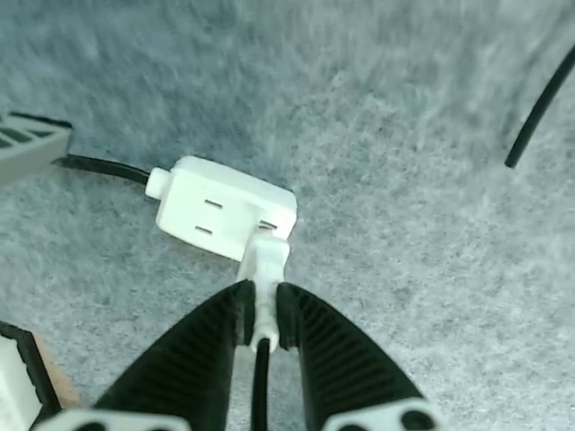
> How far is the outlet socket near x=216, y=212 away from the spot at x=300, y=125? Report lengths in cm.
Looks like 4.5 centimeters.
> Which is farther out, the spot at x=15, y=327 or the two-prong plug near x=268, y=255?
The spot at x=15, y=327 is farther.
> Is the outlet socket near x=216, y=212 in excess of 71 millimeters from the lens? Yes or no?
yes
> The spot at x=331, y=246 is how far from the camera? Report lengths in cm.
Looks like 17.4 centimeters.
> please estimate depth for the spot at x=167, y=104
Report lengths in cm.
It's roughly 14.8 centimeters from the lens.
